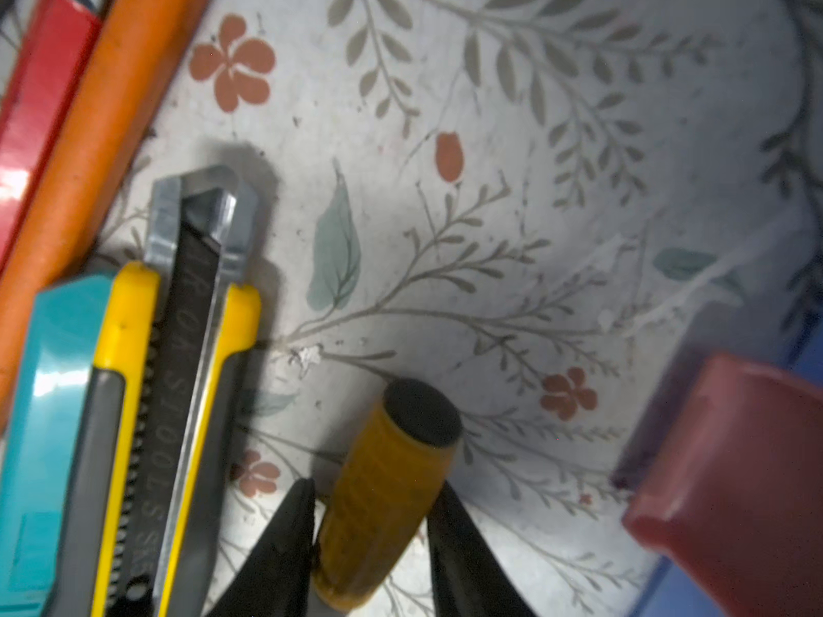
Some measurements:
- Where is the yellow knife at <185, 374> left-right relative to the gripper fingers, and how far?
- 0.041 m to the left.
